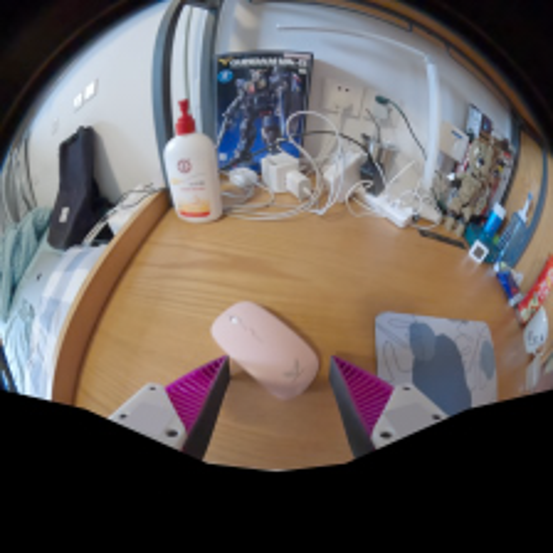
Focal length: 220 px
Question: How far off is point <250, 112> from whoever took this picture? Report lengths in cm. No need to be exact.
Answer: 42 centimeters

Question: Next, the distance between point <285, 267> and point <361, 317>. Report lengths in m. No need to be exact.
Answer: 0.13 meters

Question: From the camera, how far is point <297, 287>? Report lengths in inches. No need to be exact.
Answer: 12 inches

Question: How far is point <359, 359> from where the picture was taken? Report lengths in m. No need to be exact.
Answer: 0.24 meters

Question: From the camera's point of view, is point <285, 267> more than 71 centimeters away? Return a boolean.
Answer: False

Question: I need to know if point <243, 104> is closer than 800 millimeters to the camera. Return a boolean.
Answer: True

